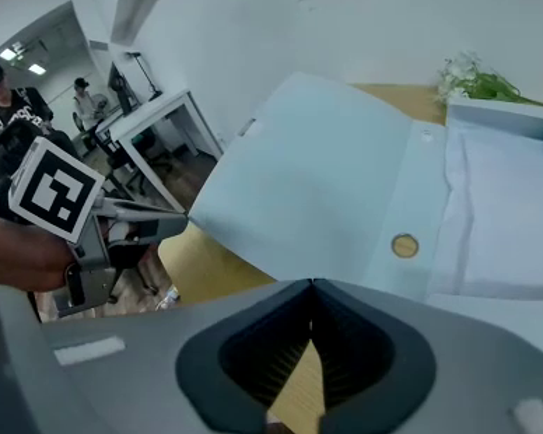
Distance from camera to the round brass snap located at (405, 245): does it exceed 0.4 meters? Nope
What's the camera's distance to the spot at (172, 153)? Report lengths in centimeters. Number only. 238.4
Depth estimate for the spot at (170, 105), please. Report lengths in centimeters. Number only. 123.3
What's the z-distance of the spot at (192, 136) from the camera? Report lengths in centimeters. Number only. 197.0
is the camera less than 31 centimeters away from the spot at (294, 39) Nope
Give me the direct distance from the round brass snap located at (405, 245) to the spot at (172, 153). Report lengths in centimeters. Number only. 266.2
